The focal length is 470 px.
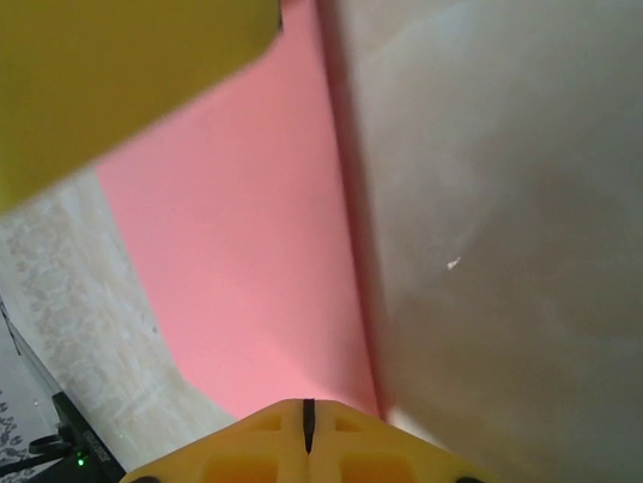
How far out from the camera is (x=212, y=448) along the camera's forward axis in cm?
7.0

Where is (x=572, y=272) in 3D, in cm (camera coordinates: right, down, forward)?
(3.3, 0.4, 6.2)

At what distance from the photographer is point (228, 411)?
0.524ft

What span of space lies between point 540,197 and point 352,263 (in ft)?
0.125

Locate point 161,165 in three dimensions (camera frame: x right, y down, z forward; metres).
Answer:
(-0.046, -0.022, 0.134)

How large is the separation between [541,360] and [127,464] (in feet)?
1.117

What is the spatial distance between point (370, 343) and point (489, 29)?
6.0 cm

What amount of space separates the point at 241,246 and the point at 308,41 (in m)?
0.052

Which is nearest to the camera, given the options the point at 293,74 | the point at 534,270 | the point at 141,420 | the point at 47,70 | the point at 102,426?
the point at 47,70

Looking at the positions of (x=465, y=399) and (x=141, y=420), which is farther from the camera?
(x=141, y=420)

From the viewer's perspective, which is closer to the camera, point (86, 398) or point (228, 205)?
point (228, 205)

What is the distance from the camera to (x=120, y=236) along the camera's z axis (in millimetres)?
180

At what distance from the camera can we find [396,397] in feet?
0.314

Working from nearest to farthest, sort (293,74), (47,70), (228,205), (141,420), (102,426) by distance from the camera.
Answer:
(47,70)
(293,74)
(228,205)
(141,420)
(102,426)

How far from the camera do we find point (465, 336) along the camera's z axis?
0.258 ft

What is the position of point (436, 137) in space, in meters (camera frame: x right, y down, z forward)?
(0.017, -0.015, 0.070)

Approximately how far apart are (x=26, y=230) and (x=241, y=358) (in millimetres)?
242

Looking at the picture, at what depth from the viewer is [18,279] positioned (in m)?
0.401

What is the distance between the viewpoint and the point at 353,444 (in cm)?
7.2

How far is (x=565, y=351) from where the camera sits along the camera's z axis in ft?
0.220

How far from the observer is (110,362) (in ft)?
0.852
